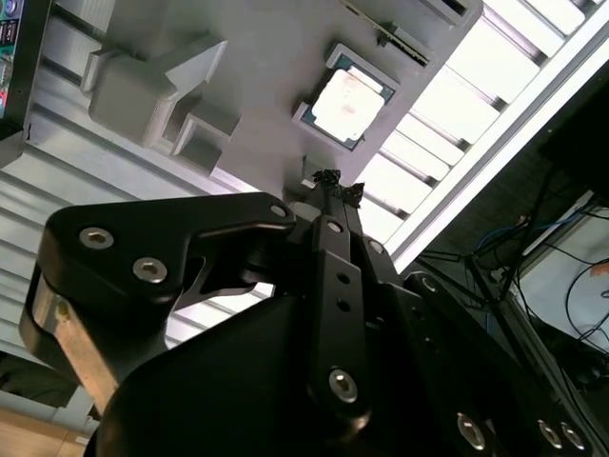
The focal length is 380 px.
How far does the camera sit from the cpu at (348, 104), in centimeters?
Approximately 27.7 cm
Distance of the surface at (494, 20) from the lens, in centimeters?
Approximately 26.4 cm
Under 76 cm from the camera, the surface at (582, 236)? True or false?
False
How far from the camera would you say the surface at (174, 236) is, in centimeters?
Approximately 8.6 cm
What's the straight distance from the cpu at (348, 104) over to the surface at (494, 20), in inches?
Approximately 4.6 in
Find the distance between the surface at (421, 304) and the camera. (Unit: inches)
Approximately 3.9 in
